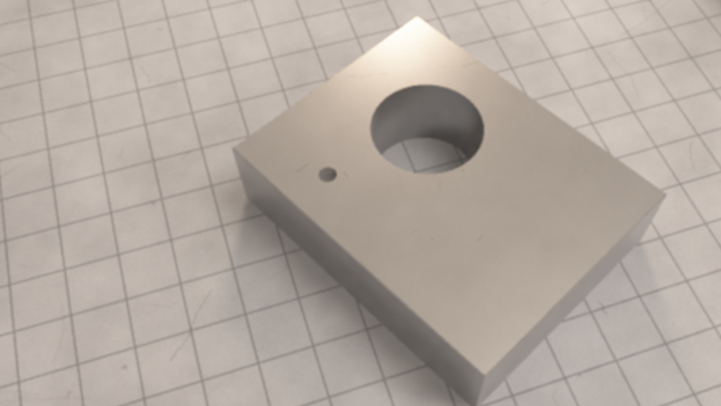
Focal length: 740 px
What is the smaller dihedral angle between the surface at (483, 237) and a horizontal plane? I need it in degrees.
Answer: 0
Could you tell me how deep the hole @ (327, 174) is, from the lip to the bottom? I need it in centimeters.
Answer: 0.5
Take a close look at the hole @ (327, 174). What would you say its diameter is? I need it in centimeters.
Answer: 0.7
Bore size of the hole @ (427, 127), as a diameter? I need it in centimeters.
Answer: 4.7
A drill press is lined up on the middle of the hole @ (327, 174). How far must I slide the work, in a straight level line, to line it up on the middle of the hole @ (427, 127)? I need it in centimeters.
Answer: 4.6
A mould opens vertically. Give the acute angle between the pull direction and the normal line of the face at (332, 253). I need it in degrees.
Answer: 90
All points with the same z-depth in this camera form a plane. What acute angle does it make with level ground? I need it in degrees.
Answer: 34
